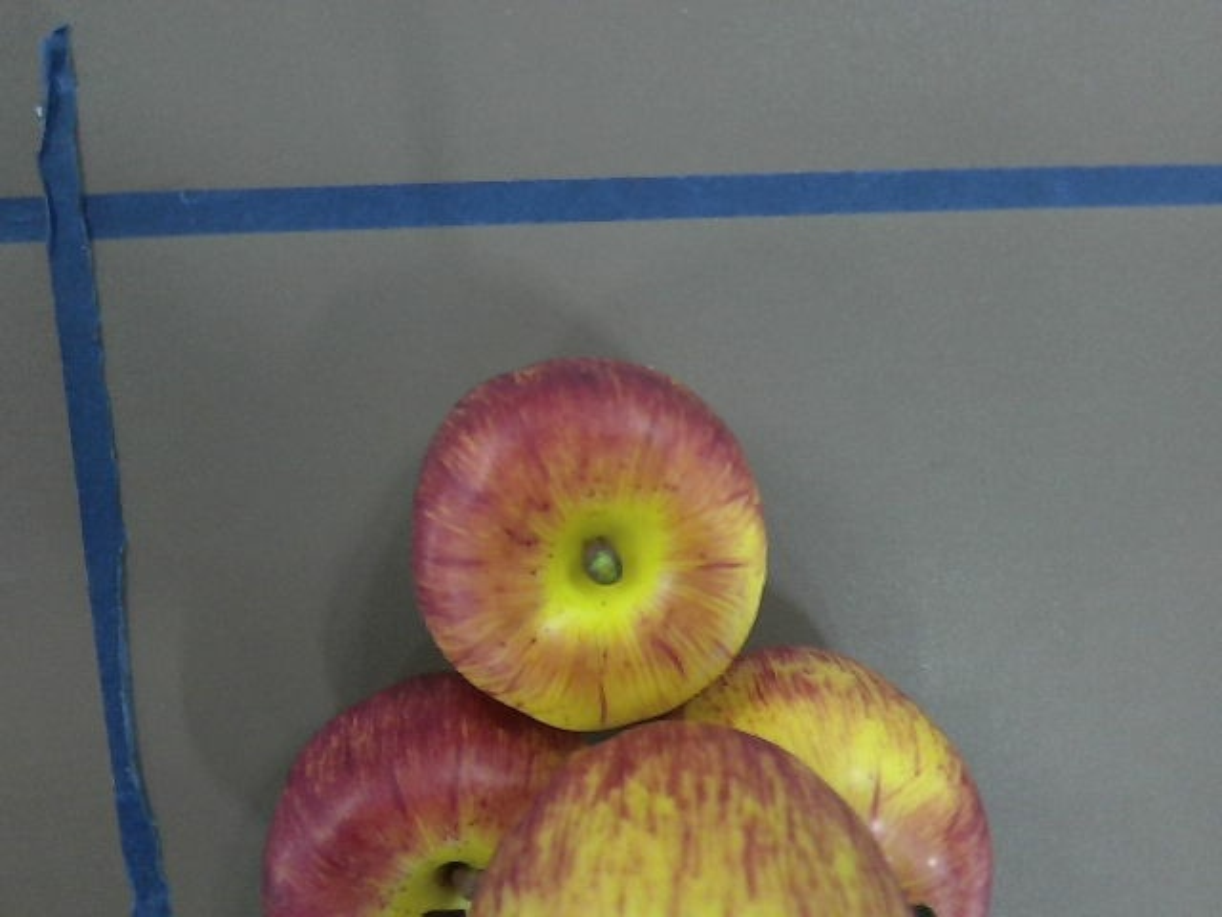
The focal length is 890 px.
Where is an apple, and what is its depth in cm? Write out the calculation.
Pixel: (592, 545)
Endpoints: (589, 358), (589, 730)
Apparent size = 730 - 358 = 372 px
Real size ≈ 6.7 cm
Depth = focal length · real size / apparent size = 890 · 6.7 / 372 = 16.0 cm
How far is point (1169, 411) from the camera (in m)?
0.223
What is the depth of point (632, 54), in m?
0.200
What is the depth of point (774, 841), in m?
0.121
